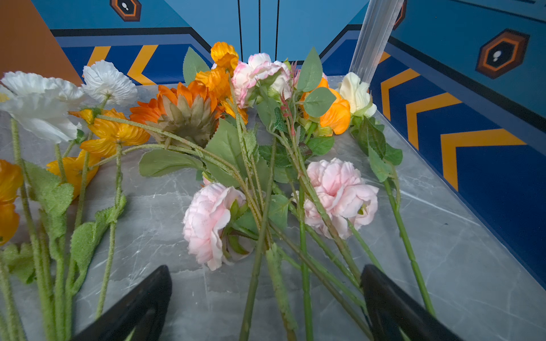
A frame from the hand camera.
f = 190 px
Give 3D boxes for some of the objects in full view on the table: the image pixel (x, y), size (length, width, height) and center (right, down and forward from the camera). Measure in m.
1. pink artificial flower: [208, 213]; [0.049, 0.036, 0.058]; [-0.047, 0.044, 0.156] m

